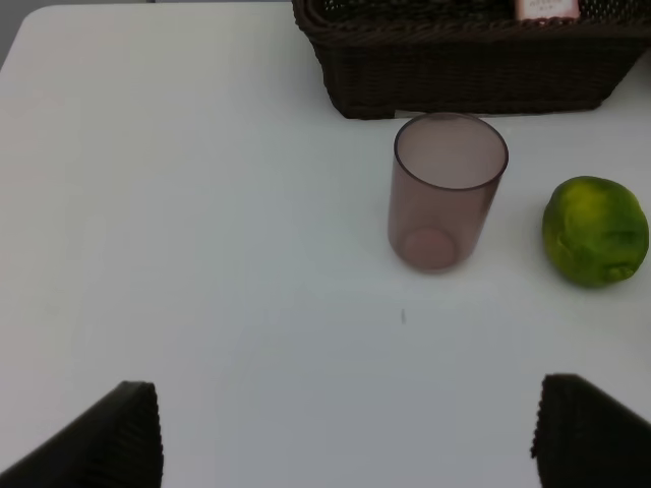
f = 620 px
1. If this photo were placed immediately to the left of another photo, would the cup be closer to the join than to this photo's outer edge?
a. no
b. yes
b.
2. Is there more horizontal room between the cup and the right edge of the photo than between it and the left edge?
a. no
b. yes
a.
